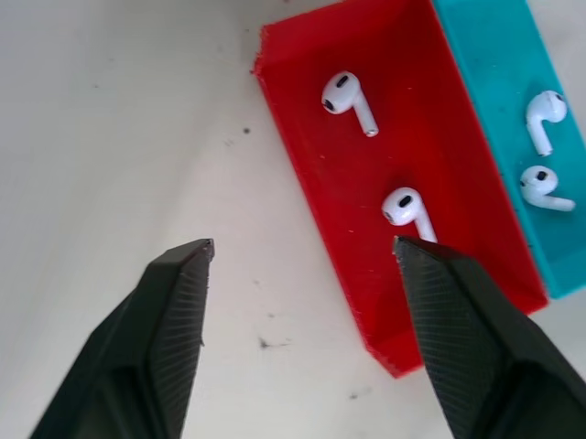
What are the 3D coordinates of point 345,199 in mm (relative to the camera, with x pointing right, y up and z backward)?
(33, 12, -202)

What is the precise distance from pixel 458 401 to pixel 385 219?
0.458 ft

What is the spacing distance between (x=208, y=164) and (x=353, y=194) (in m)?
0.083

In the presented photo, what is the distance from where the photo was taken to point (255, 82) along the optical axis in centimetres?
20.6

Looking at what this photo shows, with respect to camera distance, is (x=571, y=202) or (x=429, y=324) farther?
(x=571, y=202)

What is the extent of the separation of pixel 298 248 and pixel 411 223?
6.5cm

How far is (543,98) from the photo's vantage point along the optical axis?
20.4cm

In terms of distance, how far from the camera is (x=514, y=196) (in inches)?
7.04

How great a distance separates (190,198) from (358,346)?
126mm

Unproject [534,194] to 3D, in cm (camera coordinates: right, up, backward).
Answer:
(14.5, 1.6, -20.9)

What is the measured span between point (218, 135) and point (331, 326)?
125 mm

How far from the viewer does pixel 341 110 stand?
0.619 ft

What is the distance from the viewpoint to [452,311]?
72 mm

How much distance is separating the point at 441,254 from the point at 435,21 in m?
0.139

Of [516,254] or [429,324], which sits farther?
[516,254]

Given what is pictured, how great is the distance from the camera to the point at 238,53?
0.204m

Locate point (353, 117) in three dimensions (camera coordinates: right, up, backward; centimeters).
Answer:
(3.7, 5.8, -20.2)

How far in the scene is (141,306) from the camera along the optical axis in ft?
0.220

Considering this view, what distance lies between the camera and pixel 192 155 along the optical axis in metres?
0.201

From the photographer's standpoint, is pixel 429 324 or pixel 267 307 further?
pixel 267 307

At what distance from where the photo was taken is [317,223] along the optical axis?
204 millimetres
